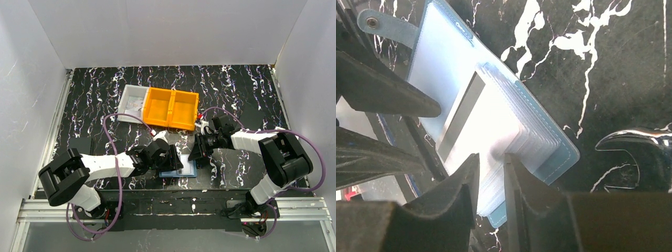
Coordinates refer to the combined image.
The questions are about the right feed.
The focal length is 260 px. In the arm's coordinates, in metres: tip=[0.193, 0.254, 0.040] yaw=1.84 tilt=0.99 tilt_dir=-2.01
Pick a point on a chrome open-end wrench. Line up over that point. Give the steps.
Chrome open-end wrench: at (668, 152)
Spot straight below the gripper: (496, 150)
Gap right in the picture ≈ 0.085 m
Gap up in the picture ≈ 0.021 m
Picture right, in the arm's axes = (cos(yaw), sin(yaw)) = (cos(1.84), sin(1.84)) = (-0.266, 0.964)
Picture up, in the arm's axes = (-sin(yaw), cos(yaw)) = (-0.964, -0.266)
Move = gap right · picture right + gap up · picture up = 0.085 · (-0.266, 0.964) + 0.021 · (-0.964, -0.266) = (-0.043, 0.076) m
Goal = tip + move = (0.193, 0.254) + (-0.043, 0.076) = (0.150, 0.330) m
Distance to move = √((-0.043)² + 0.076²) = 0.087 m
Lined up to begin with (within 0.02 m)? 0.087 ≥ 0.02, so no
